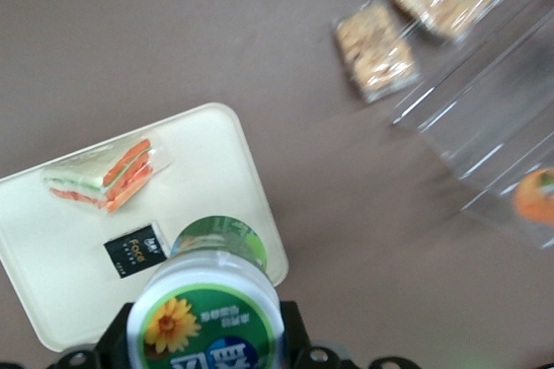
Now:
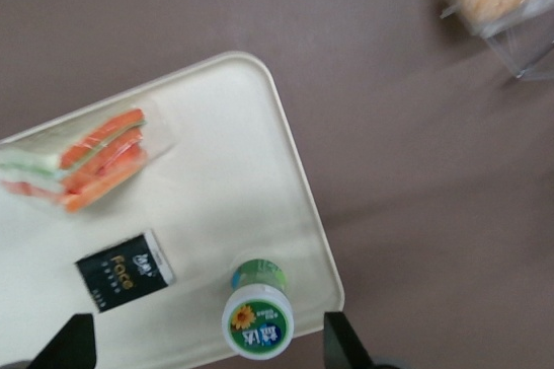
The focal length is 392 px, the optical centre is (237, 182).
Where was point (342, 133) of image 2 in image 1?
[286, 156]
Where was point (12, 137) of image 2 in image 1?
[57, 159]
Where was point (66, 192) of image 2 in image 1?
[107, 200]
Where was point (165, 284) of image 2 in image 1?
[166, 258]
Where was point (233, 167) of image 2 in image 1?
[212, 179]
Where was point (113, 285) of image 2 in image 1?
[131, 259]
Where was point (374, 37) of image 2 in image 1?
[306, 92]
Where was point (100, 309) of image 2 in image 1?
[121, 276]
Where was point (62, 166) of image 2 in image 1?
[104, 184]
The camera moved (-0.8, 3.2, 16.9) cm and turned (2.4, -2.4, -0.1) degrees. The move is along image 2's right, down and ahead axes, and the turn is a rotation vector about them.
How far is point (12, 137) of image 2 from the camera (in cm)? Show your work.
In image 1: (57, 159)
Lens distortion: small
Without the rotation = (57, 159) rotated by (-2.4, 2.4, 0.1) degrees = (77, 175)
Shift in x = 77 - 12 = 65 px
Pixels from centre = 77 - 237 = -160 px
Depth = (focal length * move right - pixels from centre * move ahead) / shift = (392 * (-0.8) - (-160) * 16.9) / 65 = (-313.6 - (-2704)) / 65 = 2390.4 / 65 = 36.8 cm
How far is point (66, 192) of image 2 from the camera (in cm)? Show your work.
In image 1: (107, 200)
Lens distortion: small
Without the rotation = (107, 200) rotated by (-2.4, 2.4, 0.1) degrees = (125, 216)
Shift in x = 125 - 66 = 59 px
Pixels from centre = 125 - 237 = -112 px
Depth = (focal length * move right - pixels from centre * move ahead) / shift = (392 * (-0.8) - (-112) * 16.9) / 59 = (-313.6 - (-1892.8)) / 59 = 1579.2 / 59 = 26.8 cm
